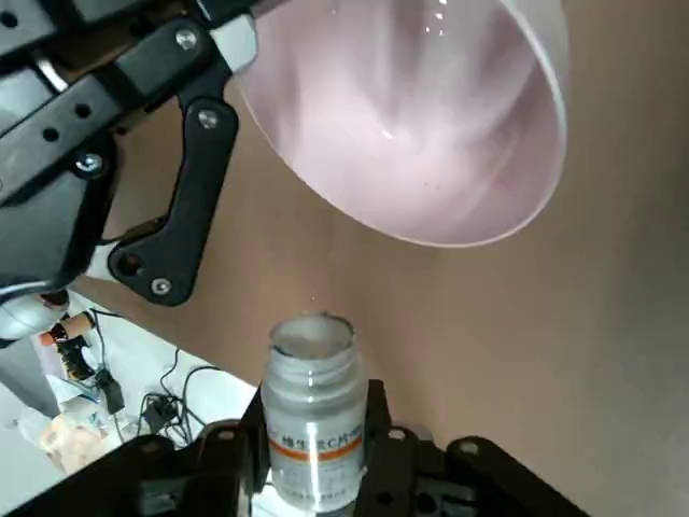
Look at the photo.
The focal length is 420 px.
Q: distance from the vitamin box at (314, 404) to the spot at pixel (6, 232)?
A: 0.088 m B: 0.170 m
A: A
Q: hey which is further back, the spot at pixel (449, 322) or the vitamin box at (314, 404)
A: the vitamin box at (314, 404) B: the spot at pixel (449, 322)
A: B
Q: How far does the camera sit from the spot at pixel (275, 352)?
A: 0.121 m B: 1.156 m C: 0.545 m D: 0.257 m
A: A
